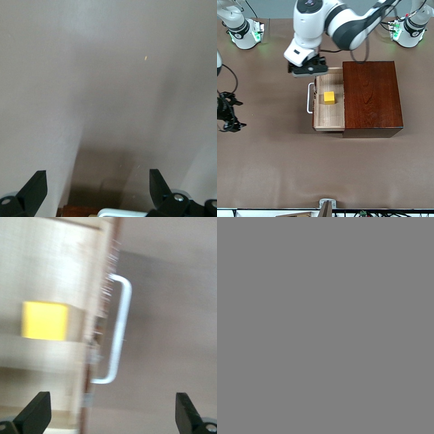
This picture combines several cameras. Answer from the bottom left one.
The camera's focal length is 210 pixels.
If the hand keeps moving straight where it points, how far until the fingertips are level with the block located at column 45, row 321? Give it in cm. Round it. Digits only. 13
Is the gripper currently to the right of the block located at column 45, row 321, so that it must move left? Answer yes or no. yes
